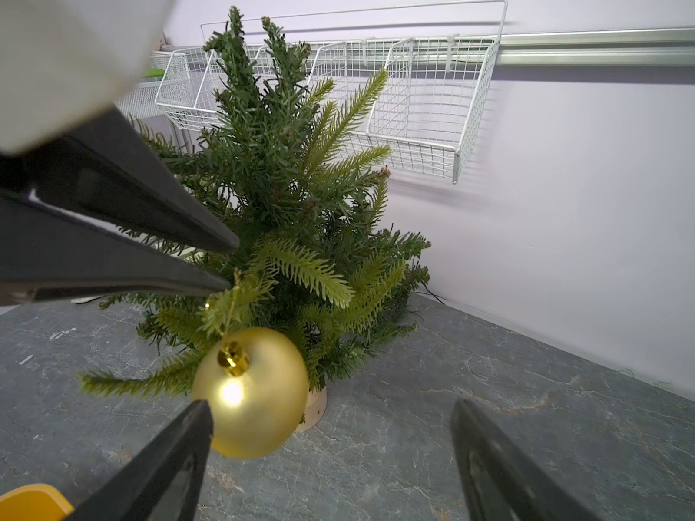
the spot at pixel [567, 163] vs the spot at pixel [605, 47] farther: spot at pixel [567, 163]
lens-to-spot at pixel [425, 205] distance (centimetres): 52.5
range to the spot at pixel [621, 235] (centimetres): 40.7
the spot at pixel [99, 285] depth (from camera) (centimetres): 7.9
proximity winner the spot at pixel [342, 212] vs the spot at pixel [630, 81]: spot at pixel [342, 212]
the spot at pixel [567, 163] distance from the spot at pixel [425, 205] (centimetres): 19.8
